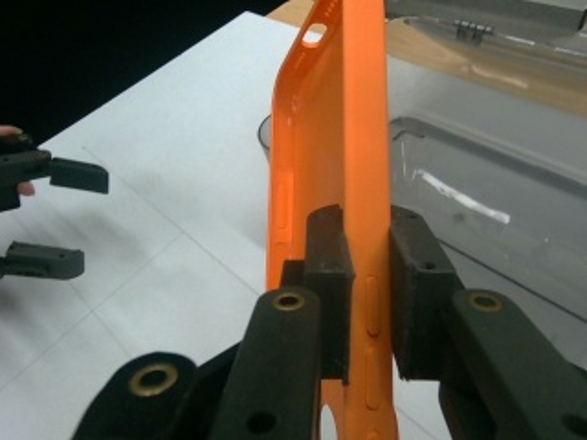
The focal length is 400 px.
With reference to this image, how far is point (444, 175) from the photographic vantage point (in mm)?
327

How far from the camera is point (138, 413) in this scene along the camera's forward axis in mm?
52

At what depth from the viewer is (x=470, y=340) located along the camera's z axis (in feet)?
0.196

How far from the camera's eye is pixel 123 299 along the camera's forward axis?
0.328 meters

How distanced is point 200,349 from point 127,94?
36.1cm

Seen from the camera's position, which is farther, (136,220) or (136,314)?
(136,220)

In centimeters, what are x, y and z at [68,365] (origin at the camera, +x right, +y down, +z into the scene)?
(-16.3, 10.6, 30.3)

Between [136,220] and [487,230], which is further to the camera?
[136,220]

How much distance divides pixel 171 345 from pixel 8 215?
24.6cm

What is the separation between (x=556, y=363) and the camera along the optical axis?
5.2cm

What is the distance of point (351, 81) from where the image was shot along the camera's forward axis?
0.101m

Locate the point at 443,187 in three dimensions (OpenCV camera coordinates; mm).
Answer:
(124, -27, 320)

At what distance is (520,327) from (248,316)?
0.250 metres

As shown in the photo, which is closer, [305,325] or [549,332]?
[305,325]

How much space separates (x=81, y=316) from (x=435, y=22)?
1.177 feet

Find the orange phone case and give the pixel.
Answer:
(342,156)

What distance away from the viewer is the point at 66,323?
0.325m

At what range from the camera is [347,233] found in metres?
0.093
